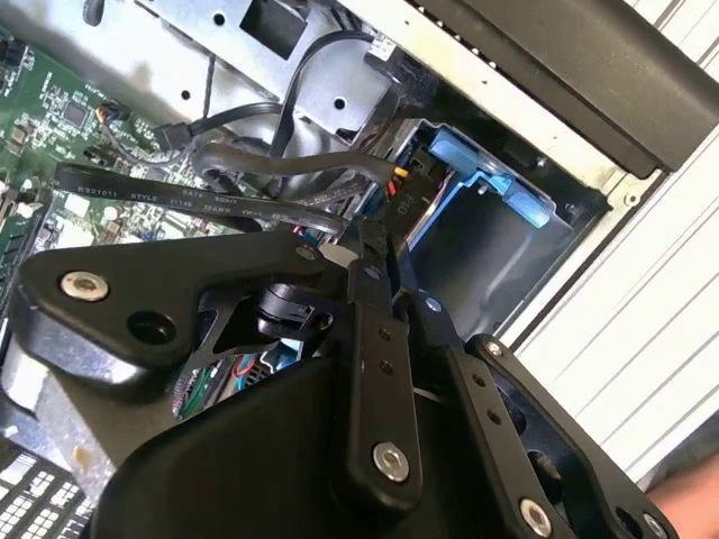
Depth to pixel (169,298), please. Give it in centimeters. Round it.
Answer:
8 centimeters
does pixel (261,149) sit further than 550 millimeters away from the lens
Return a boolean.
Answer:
false
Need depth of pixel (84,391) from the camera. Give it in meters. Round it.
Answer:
0.06 meters
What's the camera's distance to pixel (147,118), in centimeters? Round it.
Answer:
28 centimeters
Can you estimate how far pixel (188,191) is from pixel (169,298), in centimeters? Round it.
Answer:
8 centimeters
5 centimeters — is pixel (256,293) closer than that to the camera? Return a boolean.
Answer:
false
